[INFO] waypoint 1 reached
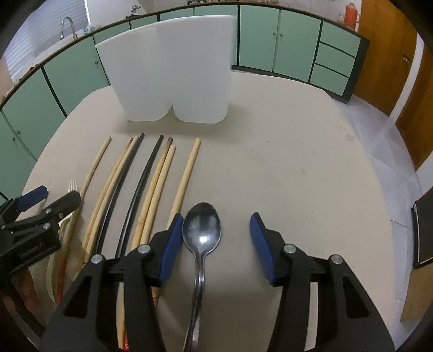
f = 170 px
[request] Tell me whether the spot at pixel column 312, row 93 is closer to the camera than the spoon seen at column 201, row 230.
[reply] no
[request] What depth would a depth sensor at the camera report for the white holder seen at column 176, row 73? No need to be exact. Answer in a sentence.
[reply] In this image, the depth of the white holder seen at column 176, row 73 is roughly 0.13 metres.
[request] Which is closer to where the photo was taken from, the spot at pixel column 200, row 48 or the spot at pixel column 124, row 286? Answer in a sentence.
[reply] The spot at pixel column 200, row 48 and the spot at pixel column 124, row 286 differ in depth, and the closer of them is the spot at pixel column 124, row 286.
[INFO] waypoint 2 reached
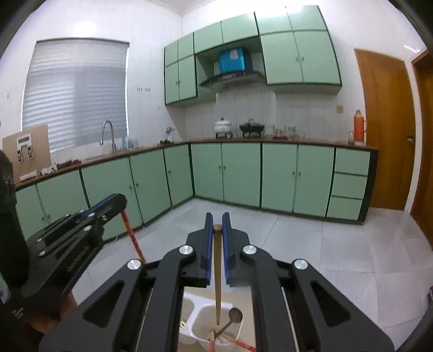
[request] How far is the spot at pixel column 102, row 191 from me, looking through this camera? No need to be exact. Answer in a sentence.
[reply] In camera coordinates, the spot at pixel column 102, row 191 has a depth of 1.17 metres.
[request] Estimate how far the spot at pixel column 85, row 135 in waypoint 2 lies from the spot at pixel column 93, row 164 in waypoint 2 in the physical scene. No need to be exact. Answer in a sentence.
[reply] The actual distance between the spot at pixel column 93, row 164 in waypoint 2 and the spot at pixel column 85, row 135 in waypoint 2 is close to 0.63 metres.
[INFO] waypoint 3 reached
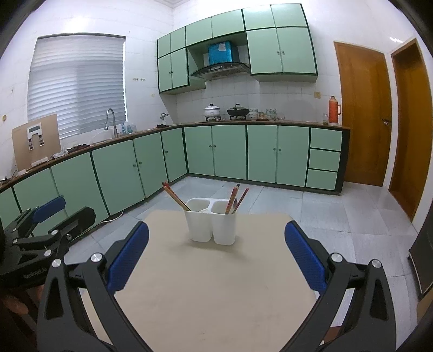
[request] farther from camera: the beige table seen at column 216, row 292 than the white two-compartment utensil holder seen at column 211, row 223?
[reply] no
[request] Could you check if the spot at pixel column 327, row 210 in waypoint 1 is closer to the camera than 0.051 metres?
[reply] no
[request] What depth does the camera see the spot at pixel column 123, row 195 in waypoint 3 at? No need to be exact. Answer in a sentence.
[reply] From the lens, the spot at pixel column 123, row 195 in waypoint 3 is about 1.51 metres away.
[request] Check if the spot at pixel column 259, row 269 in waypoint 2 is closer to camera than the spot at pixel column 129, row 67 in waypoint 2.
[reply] yes
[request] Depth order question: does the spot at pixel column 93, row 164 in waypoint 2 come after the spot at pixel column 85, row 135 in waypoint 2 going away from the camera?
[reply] no
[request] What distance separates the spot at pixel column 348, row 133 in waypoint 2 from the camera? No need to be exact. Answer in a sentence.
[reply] The camera is separated from the spot at pixel column 348, row 133 in waypoint 2 by 1.44 metres.
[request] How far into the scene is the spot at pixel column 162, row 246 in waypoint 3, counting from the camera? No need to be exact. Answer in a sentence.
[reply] The spot at pixel column 162, row 246 in waypoint 3 has a depth from the camera of 0.47 metres.
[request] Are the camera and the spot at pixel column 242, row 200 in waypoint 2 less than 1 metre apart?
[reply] no
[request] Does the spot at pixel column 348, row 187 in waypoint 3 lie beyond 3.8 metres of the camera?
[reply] no
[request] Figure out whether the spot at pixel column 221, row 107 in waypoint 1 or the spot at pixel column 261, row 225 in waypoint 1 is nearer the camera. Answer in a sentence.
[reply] Between the spot at pixel column 261, row 225 in waypoint 1 and the spot at pixel column 221, row 107 in waypoint 1, the one that comes first in depth is the spot at pixel column 261, row 225 in waypoint 1.
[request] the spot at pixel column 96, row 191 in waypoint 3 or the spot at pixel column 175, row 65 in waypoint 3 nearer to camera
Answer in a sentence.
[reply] Of the spot at pixel column 175, row 65 in waypoint 3 and the spot at pixel column 96, row 191 in waypoint 3, the one nearer the lens is the spot at pixel column 96, row 191 in waypoint 3.
